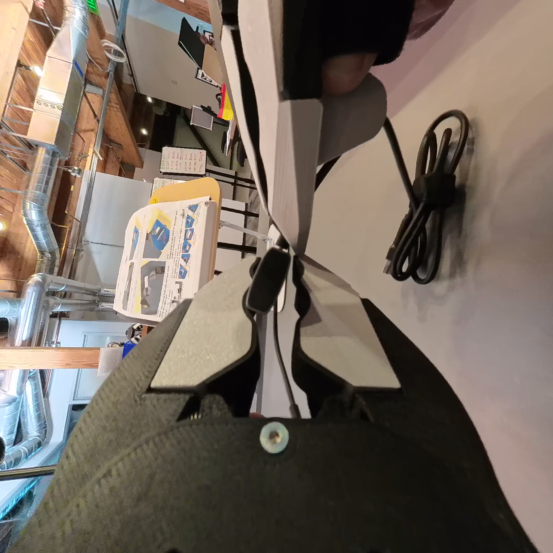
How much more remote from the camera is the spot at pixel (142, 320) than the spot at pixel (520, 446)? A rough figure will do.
16 inches.
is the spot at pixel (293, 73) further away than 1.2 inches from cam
Yes.
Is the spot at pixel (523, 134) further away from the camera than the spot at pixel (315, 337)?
Yes.
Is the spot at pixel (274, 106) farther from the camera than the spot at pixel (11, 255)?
No.
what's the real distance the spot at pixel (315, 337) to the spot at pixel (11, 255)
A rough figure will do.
192 inches.
